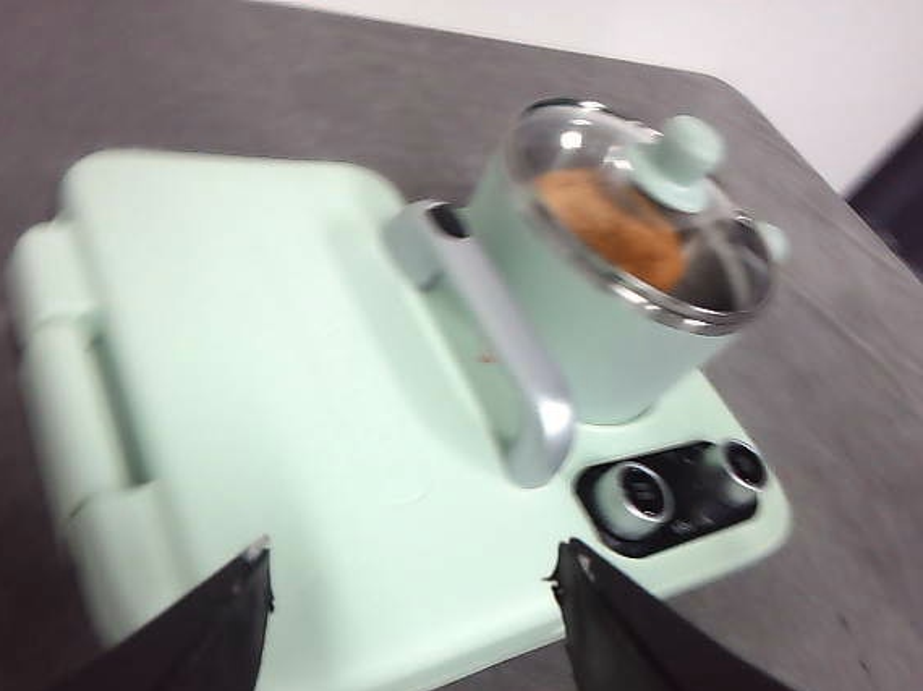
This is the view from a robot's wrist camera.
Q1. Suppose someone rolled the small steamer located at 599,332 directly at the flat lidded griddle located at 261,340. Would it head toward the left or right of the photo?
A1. Left

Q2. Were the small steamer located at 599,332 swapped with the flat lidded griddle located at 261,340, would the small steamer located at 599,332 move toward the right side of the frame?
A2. No

